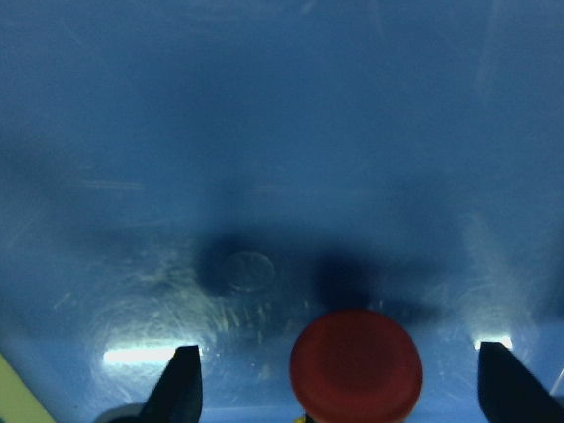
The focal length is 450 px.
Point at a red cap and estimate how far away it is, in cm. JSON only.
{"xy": [355, 368], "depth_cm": 13.1}
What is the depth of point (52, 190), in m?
0.123
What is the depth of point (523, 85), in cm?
11.0
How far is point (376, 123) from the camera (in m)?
0.114
